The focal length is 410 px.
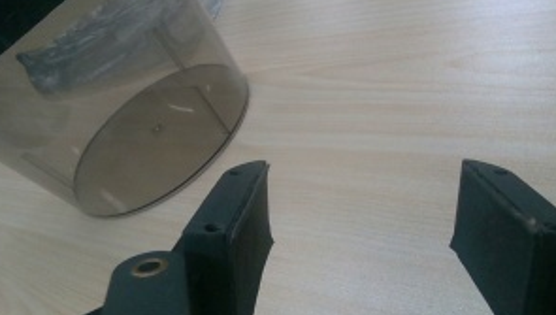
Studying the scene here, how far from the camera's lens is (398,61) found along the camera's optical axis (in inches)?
9.26

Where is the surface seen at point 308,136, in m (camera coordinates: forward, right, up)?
(0.229, 0.017, 0.012)

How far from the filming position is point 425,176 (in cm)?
17.6

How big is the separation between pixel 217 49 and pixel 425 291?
0.585 feet

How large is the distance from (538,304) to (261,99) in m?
0.224

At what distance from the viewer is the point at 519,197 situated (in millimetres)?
75

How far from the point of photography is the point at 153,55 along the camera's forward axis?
0.704ft

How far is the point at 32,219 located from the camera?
304 mm

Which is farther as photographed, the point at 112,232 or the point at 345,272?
the point at 112,232

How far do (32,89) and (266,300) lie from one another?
14.2 centimetres

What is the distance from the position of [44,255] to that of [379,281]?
0.708 ft

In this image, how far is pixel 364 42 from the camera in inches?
10.39

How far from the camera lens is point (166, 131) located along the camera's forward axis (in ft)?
0.759

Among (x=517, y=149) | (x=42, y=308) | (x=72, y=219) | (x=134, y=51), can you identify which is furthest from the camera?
(x=72, y=219)

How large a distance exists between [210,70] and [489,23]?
0.162m

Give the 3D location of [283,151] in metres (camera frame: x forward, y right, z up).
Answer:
(0.230, 0.004, 0.003)

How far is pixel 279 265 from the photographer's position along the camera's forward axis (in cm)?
18.3

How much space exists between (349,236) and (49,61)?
15.3cm

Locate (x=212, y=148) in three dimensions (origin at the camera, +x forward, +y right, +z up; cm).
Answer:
(24.8, -3.8, 0.6)

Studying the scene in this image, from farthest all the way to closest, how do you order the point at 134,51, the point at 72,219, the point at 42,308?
the point at 72,219, the point at 42,308, the point at 134,51

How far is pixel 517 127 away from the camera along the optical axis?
17.0 cm

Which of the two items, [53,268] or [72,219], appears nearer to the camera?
[53,268]

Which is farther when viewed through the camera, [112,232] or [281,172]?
[112,232]
